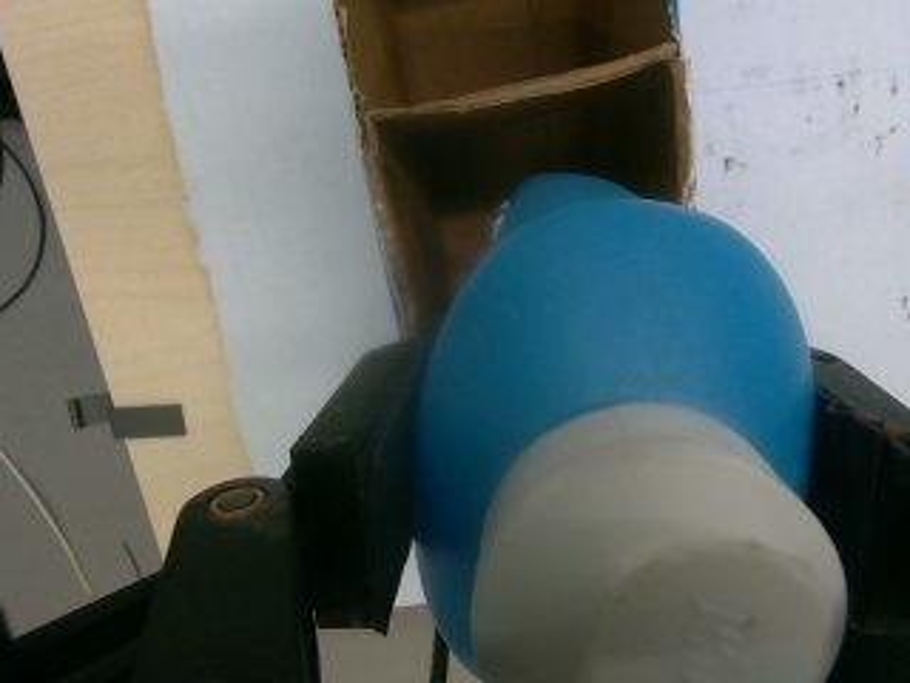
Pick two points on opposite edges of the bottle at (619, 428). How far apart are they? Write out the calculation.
Real span: about 5.6 cm
Edges: (419, 428), (811, 428)
Apparent span = 811 - 419 = 392 px
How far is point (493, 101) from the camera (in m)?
0.198
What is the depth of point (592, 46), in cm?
33.6
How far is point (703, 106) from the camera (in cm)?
36.6
